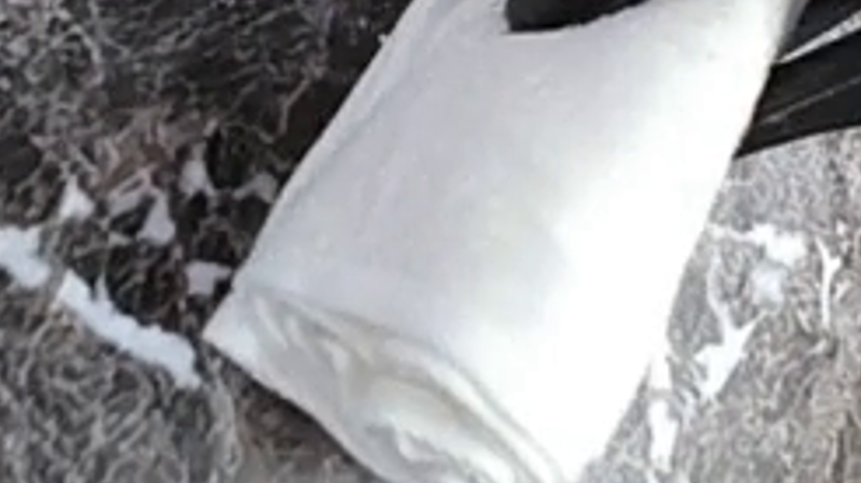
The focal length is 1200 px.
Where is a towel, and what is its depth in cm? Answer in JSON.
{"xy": [453, 288], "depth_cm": 15.2}
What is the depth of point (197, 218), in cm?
18.9
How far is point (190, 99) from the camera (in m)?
0.19
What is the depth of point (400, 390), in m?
0.16
